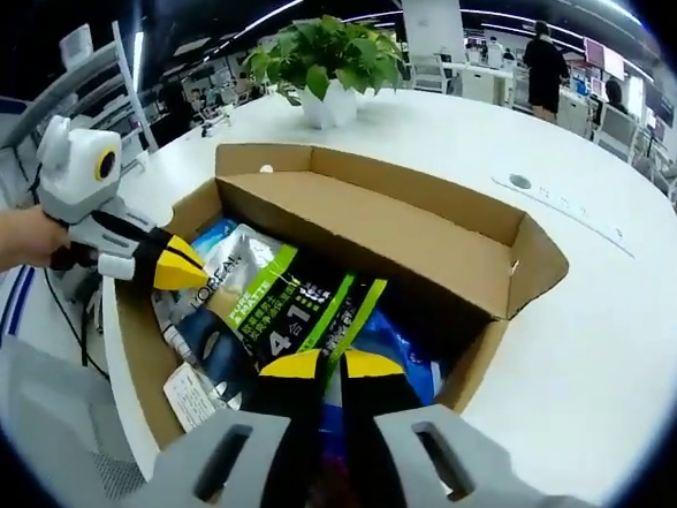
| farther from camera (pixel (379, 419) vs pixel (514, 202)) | Pixel (514, 202) |
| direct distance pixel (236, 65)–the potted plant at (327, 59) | 649.8 cm |
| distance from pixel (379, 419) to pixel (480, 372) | 4.7 cm |
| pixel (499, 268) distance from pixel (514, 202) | 19.6 cm |
